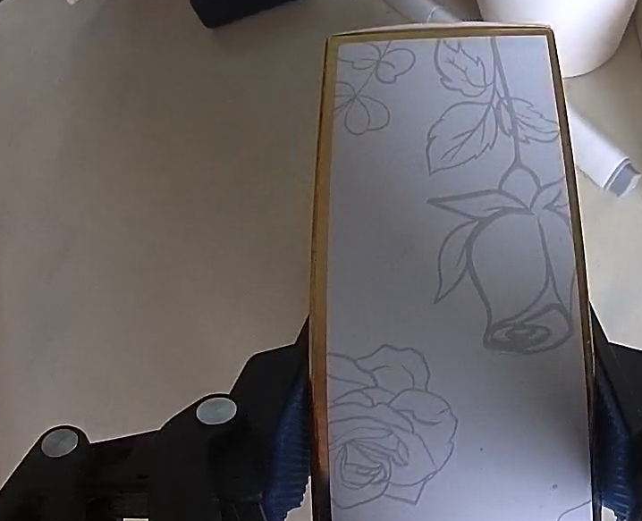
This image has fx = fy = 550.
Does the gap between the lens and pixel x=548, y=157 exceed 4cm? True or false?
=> true
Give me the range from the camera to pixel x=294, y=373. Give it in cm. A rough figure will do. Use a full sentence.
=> Along the camera's viewing axis, pixel x=294, y=373 is 9cm out.
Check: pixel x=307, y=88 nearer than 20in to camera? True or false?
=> true
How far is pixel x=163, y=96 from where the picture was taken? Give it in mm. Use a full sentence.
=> Relative to the camera, pixel x=163, y=96 sits at a depth of 217mm.
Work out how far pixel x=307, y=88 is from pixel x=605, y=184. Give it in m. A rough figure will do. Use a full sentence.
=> The straight-line distance between pixel x=307, y=88 and pixel x=605, y=184 is 0.11m.
